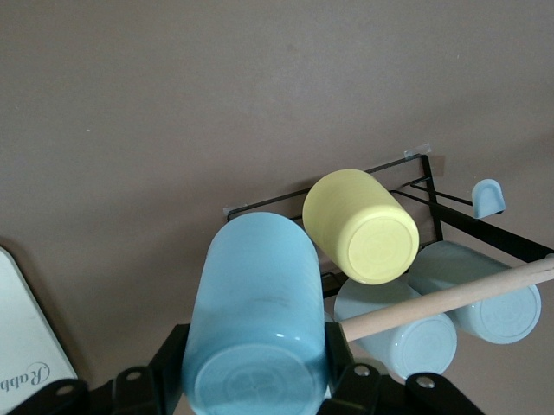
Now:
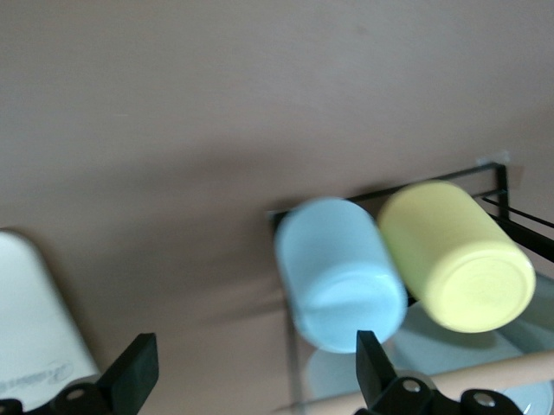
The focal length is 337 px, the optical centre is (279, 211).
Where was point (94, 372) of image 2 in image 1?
[74, 373]
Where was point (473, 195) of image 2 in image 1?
[405, 183]
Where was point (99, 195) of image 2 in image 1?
[70, 205]
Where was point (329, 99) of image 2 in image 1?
[267, 108]
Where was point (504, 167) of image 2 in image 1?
[426, 157]
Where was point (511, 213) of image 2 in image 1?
[437, 197]
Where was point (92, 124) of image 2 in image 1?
[60, 142]
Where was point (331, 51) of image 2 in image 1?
[265, 67]
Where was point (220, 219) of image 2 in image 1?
[181, 219]
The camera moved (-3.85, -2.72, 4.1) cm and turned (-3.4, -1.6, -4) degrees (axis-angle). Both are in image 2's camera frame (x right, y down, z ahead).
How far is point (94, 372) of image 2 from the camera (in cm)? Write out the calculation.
In image 1: (74, 373)
Lens distortion: small
With the camera's turn undone = (74, 373) rotated by (3.4, 1.6, 4) degrees = (82, 333)
Shift in y = 333 - 372 = -39 px
Pixels from centre = 333 - 211 = 122 px
Depth = (focal length * move down - pixels from centre * move ahead) / shift = (337 * (-2.72) - 122 * 4.1) / (-39) = (-916.64 - 500.2) / (-39) = -1416.84 / (-39) = 36.3 cm
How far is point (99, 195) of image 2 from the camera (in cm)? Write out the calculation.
In image 1: (70, 205)
Lens distortion: small
With the camera's turn undone = (70, 205) rotated by (3.4, 1.6, 4) degrees = (84, 171)
Shift in y = 171 - 195 = -24 px
Pixels from centre = 171 - 211 = -40 px
Depth = (focal length * move down - pixels from centre * move ahead) / shift = (337 * (-2.72) - (-40) * 4.1) / (-24) = (-916.64 - (-164)) / (-24) = -752.64 / (-24) = 31.4 cm
